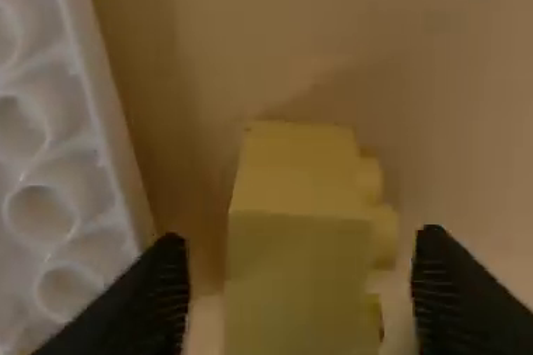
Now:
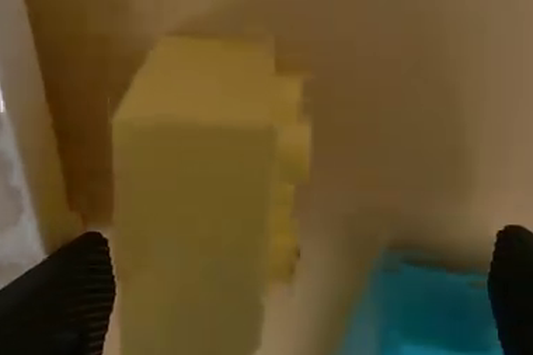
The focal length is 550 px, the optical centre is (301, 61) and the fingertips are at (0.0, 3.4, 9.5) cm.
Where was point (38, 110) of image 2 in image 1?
[142, 189]
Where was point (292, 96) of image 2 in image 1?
[375, 180]
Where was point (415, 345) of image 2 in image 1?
out of view
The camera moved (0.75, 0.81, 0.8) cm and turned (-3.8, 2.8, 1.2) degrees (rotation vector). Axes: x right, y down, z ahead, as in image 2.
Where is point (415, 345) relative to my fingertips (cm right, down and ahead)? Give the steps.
Same point in image 1: out of view, so can't triangulate
Depth: about 9.6 cm
Right of the camera = (x - centre x) * depth / focal length = (415 - 301) * 9.6 / 550 = 2.0 cm
Down from the camera = (y - centre y) * depth / focal length = (345 - 61) * 9.6 / 550 = 5.0 cm
From the fingertips = (right, down, depth) - fingertips = (2.0, 5.0, 9.6) - (0.0, 3.4, 9.5) = (2.0, 1.6, 0.1) cm
Between the fingers? maybe
